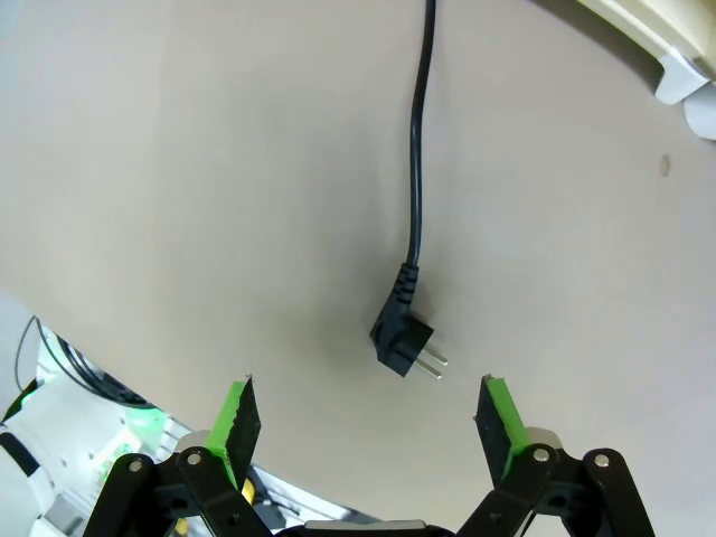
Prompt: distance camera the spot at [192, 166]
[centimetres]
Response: The spot at [192, 166] sits about 25.9 centimetres away.

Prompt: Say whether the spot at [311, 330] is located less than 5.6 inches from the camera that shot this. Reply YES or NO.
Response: NO

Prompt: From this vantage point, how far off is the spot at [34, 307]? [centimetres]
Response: Approximately 30.1 centimetres.

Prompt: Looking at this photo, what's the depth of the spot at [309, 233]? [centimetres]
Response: The camera is 26.1 centimetres from the spot at [309, 233].

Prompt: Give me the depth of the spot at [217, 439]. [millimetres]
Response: Estimated at 105 millimetres.

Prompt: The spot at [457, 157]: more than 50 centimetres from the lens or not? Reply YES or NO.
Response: NO

